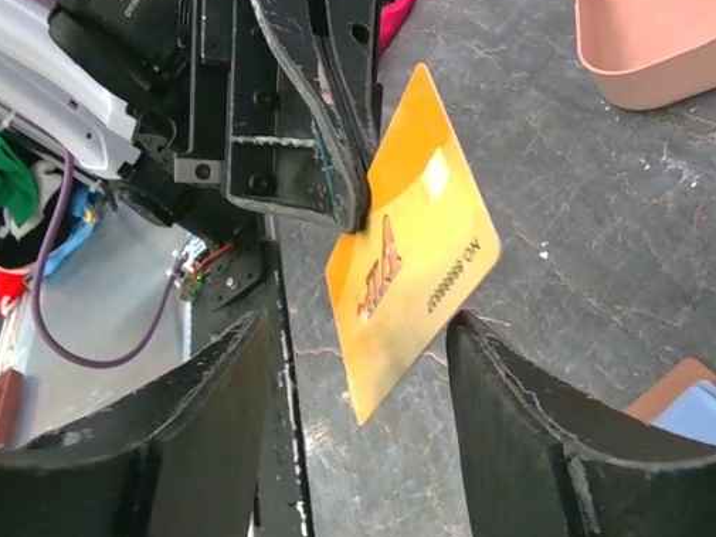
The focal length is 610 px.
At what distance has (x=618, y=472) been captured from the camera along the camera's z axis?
50 mm

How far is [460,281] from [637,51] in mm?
354

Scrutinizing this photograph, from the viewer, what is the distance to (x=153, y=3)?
271 mm

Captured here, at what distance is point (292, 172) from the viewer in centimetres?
20.9

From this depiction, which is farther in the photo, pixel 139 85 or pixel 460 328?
pixel 139 85

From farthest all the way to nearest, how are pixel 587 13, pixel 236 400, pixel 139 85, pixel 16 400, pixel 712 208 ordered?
1. pixel 16 400
2. pixel 587 13
3. pixel 712 208
4. pixel 139 85
5. pixel 236 400

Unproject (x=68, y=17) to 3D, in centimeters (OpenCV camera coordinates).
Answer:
(-12.5, -10.9, 26.3)

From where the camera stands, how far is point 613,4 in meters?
0.433

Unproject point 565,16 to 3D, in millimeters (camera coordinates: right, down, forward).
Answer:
(161, -196, 466)

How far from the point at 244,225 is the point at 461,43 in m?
0.267

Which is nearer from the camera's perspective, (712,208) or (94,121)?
(712,208)

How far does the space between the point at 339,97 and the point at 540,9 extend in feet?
1.225

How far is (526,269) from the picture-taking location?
1.250 ft

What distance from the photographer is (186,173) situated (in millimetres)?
229

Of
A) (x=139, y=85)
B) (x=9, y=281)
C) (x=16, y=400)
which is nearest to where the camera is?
(x=139, y=85)

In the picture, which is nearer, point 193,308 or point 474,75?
point 474,75

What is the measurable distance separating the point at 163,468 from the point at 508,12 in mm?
529

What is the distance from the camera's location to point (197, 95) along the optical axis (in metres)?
0.231

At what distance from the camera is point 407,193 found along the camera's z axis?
0.144 m

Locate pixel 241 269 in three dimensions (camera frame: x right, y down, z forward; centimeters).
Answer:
(-10.9, 0.1, 57.9)

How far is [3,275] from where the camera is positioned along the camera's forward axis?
98.8 cm

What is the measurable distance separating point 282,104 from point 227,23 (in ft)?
0.114

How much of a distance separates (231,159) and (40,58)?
23.2 cm
